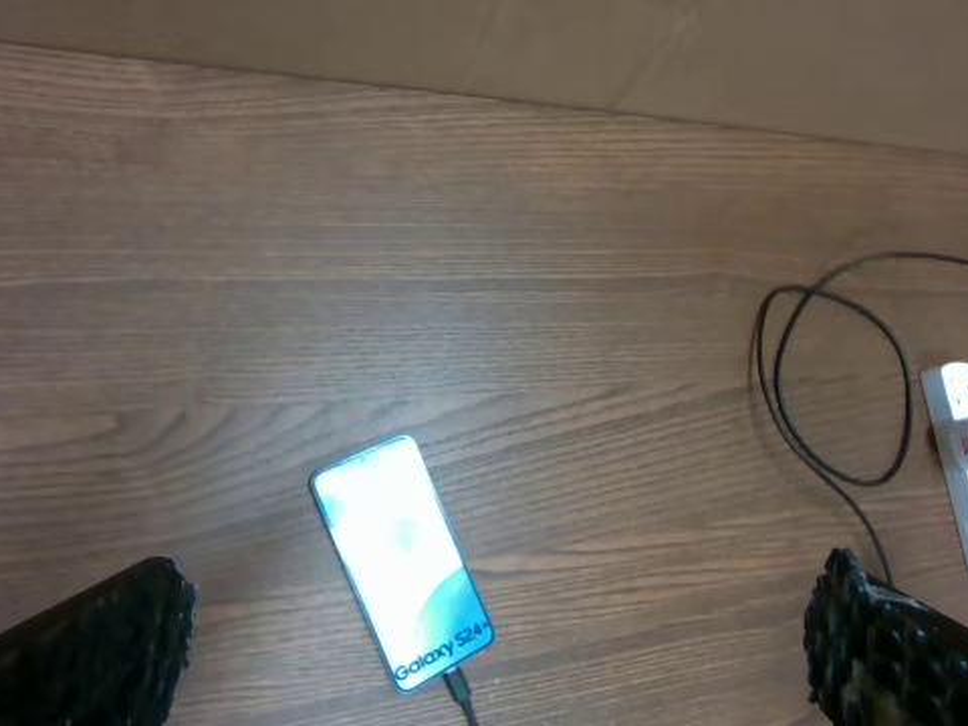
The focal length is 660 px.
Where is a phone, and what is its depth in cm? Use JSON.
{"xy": [376, 493], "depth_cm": 45.0}
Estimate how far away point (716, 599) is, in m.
0.537
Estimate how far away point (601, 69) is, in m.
0.545
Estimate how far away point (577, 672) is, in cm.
48.3
